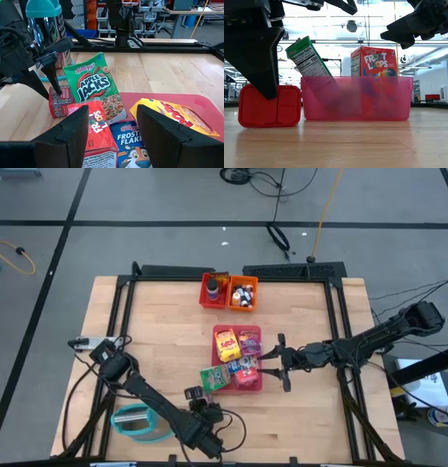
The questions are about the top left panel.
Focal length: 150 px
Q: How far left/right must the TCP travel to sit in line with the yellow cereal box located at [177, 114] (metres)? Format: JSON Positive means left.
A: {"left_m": -0.115}
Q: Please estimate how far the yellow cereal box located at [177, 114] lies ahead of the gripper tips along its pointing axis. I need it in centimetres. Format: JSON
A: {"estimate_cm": 11.1}
